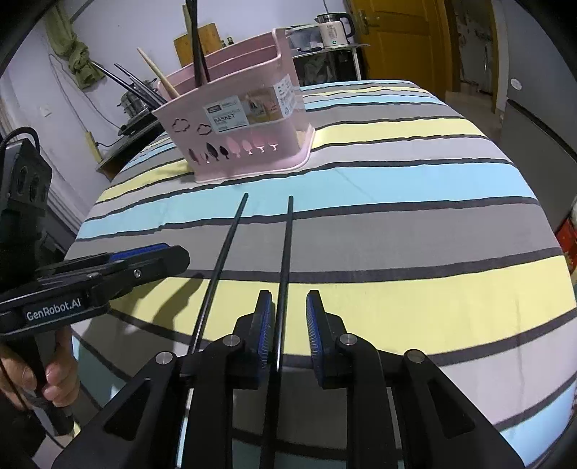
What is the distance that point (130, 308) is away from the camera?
163 mm

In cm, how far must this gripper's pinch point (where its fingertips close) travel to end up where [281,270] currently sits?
2.5

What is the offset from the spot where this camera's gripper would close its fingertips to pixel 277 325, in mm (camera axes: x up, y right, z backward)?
(-12, -6, 6)

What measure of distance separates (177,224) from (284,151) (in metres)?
0.13

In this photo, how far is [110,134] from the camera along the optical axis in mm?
1122

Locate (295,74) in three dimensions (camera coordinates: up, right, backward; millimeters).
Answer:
(187, 10, -196)

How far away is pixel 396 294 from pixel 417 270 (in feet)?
0.07

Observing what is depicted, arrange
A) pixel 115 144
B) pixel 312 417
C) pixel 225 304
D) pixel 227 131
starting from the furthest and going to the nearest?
1. pixel 115 144
2. pixel 227 131
3. pixel 225 304
4. pixel 312 417

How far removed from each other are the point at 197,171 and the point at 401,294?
0.25 m

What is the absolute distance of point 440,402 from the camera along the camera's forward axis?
43 millimetres

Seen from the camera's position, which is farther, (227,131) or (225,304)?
(227,131)

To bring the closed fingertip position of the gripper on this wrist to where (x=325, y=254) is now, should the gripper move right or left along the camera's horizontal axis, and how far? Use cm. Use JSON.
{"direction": "right", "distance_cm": 2.4}

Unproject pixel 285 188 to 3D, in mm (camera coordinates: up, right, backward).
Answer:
(47, -2, -192)

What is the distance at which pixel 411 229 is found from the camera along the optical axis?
13.1 centimetres

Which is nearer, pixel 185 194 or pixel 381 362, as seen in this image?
pixel 381 362

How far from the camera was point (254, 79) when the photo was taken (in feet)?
0.47

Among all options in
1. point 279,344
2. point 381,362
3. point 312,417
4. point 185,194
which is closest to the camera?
point 381,362

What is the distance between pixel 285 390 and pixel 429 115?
327mm

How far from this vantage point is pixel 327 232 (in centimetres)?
15.1

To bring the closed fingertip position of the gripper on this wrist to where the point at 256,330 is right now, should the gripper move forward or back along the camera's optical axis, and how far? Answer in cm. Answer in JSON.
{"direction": "back", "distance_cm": 4.3}

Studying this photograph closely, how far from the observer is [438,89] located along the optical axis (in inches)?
47.63

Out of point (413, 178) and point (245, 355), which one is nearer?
point (245, 355)

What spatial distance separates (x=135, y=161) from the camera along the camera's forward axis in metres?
0.44

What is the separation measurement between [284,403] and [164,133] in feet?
2.44

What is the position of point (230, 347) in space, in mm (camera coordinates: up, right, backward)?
(-39, -21, -74)

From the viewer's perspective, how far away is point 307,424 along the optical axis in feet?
0.28

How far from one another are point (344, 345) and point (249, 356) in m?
0.04
